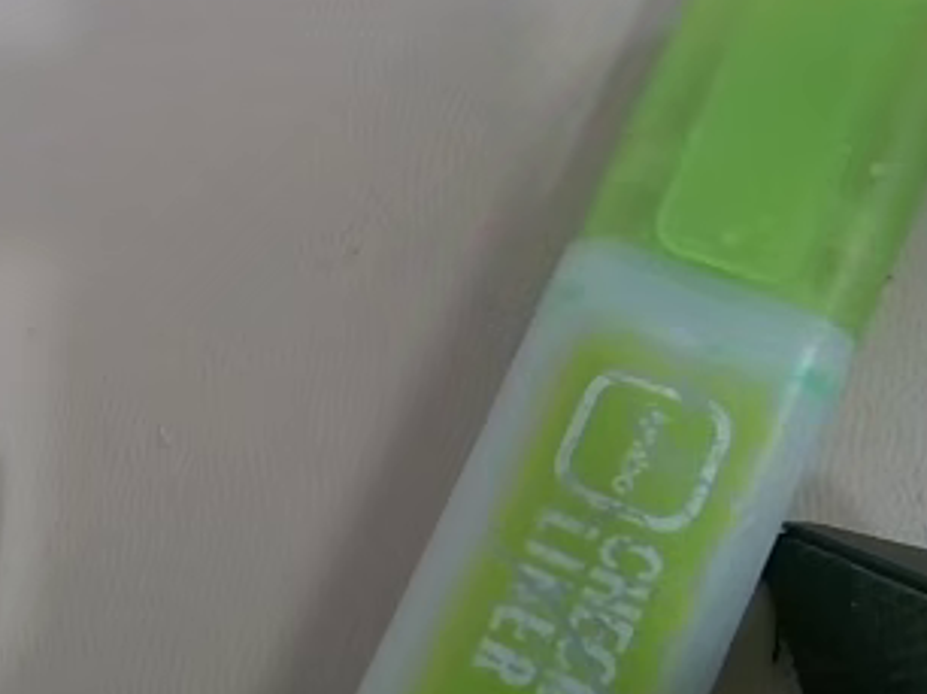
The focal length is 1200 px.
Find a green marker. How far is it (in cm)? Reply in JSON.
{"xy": [628, 565], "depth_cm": 8.8}
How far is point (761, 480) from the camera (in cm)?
8.9
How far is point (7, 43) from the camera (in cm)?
14.0
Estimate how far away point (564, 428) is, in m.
0.092
